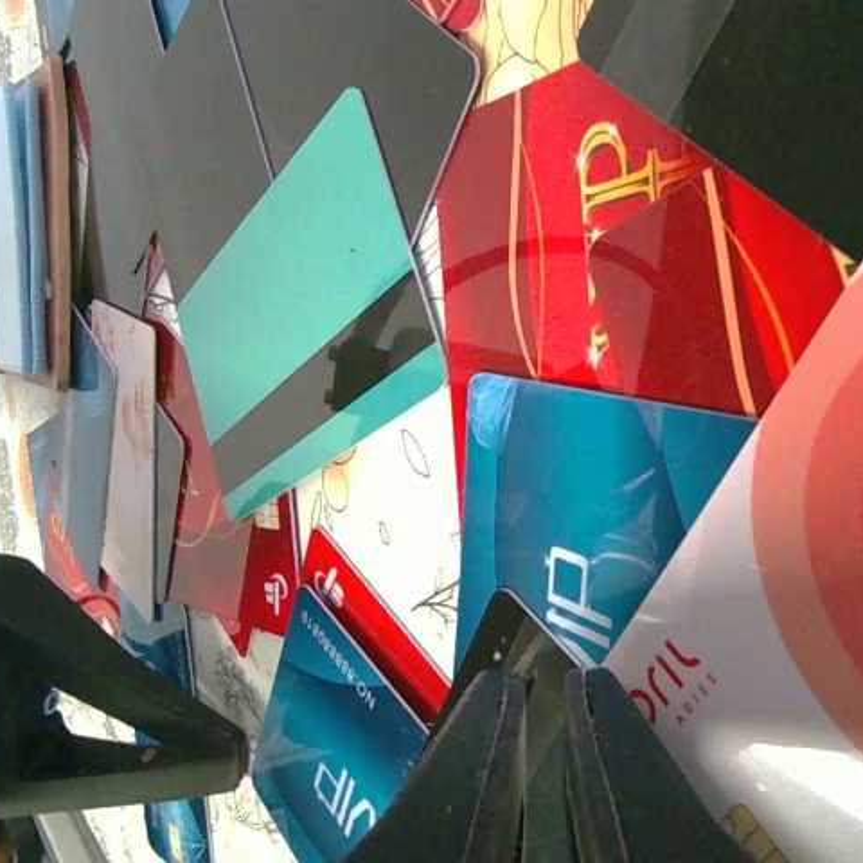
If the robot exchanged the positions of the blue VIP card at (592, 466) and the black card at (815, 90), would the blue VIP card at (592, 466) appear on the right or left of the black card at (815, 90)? Right
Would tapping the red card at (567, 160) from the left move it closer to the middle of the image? No
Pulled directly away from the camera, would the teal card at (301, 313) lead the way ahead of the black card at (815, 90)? Yes
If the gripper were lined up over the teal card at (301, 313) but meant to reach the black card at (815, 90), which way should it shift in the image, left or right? Right
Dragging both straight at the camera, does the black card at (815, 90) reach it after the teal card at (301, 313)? No
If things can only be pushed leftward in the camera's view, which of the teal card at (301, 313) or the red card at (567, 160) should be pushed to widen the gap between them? The teal card
